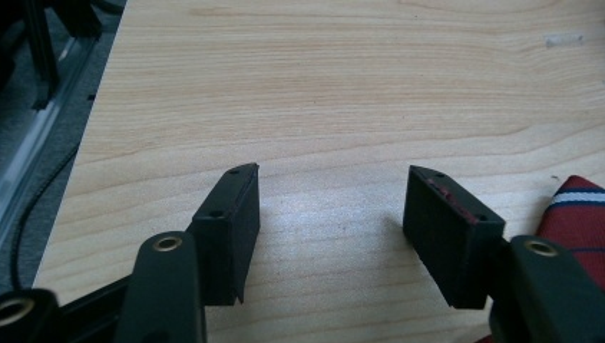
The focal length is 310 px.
**How far does the spot at (281, 226) lie from the point of view of this shot, in centimetres? Reply in plain English.**
The distance between the lens and the spot at (281, 226) is 11.0 cm.

**Which has the larger depth value, the spot at (425, 182) or the spot at (565, 40)? Reply in plain English.**
Depth comparison of the spot at (425, 182) and the spot at (565, 40): the farther is the spot at (565, 40).

**In terms of distance to the camera, which is greater: the spot at (349, 259) or the spot at (465, 240)? Reply in plain English.**
Between the spot at (349, 259) and the spot at (465, 240), the object deeper in the scene is the spot at (349, 259).

